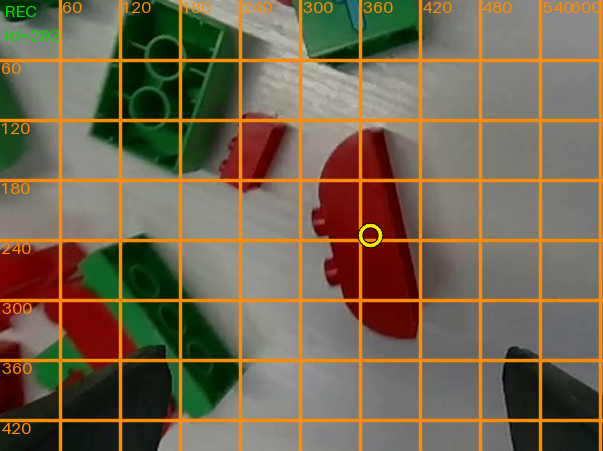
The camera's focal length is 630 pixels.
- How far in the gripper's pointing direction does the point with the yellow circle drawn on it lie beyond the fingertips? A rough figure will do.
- 5 centimeters
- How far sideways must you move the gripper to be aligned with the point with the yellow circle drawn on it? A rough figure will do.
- 1 centimeter right
